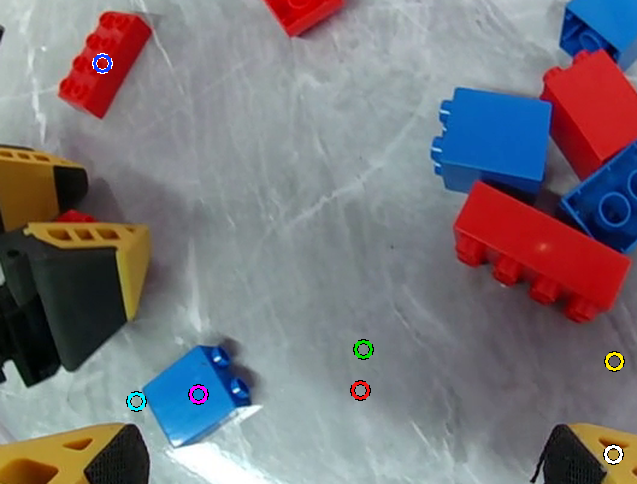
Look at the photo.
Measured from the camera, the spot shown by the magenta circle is 8.0 inches away.
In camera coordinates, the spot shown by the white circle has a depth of 2.9 inches.
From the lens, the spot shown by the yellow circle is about 6.7 inches away.
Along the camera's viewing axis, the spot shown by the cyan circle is 9.0 inches out.
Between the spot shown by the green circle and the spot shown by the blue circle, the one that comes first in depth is the spot shown by the green circle.
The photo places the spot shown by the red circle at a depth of 7.8 inches.
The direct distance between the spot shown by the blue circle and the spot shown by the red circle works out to 8.8 inches.
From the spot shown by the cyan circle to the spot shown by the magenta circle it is 1.9 inches.
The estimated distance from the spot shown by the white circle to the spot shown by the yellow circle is 4.6 inches.
